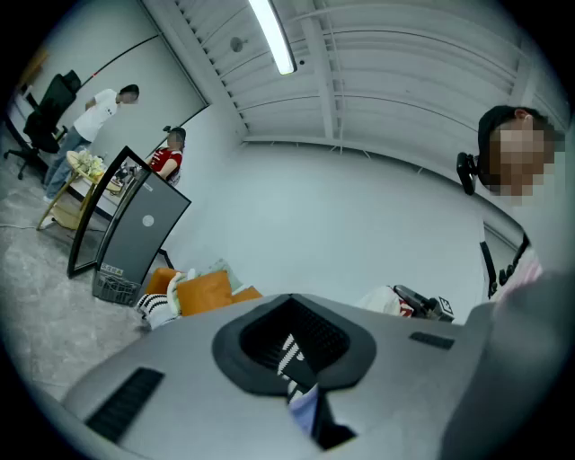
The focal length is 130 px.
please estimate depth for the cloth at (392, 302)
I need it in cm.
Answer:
22.9 cm
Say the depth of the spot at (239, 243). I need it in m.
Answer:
1.330 m
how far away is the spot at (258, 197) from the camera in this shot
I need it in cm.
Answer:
150.7 cm
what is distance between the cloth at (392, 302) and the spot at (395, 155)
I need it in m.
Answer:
1.648 m
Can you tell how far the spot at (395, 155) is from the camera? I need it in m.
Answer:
1.152 m
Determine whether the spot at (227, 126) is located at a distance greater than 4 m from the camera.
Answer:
no
